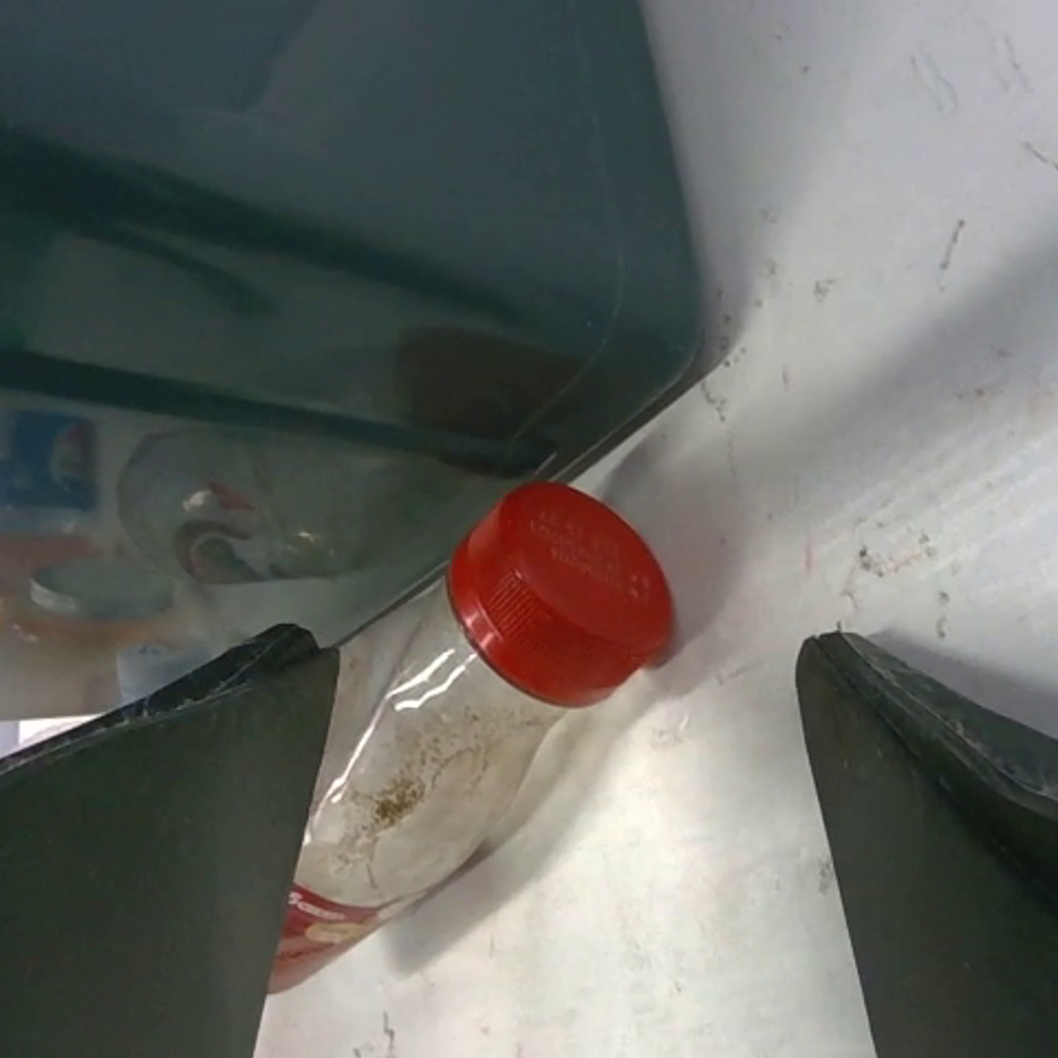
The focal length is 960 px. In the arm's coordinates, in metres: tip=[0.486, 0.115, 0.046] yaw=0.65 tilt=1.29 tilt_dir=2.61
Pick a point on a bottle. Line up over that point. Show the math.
Bottle: at (536, 627)
Going straight down, the gripper lands at: (732, 657)
Error right in the picture ≈ -0.013 m
Error up in the picture ≈ 0.004 m
Picture right, in the arm's axes = (cos(yaw), sin(yaw)) = (cos(0.65), sin(0.65)) = (0.796, 0.605)
Picture up, in the arm's axes = (-sin(yaw), cos(yaw)) = (-0.605, 0.796)
Move = error right × picture right + error up × picture up = -0.013 × (0.796, 0.605) + 0.004 × (-0.605, 0.796) = (-0.013, -0.005) m
New position = tip + move = (0.486, 0.115) + (-0.013, -0.005) = (0.473, 0.110) m
Length of the move = √((-0.013)² + (-0.005)²) = 0.014 m
Lined up to begin with (within 0.02 m)? 0.014 < 0.02, so yes
